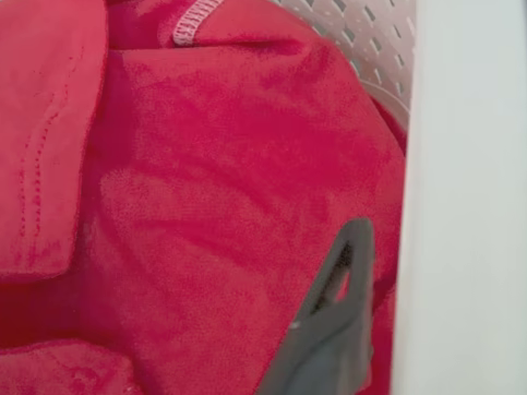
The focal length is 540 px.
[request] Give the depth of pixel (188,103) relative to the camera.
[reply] About 15.0 cm.
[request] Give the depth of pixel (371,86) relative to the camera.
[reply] About 15.3 cm.
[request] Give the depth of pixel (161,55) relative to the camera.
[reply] About 15.3 cm.
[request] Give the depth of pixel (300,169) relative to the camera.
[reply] About 14.5 cm.
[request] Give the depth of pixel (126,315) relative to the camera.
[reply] About 15.1 cm.
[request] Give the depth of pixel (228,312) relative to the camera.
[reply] About 14.5 cm.
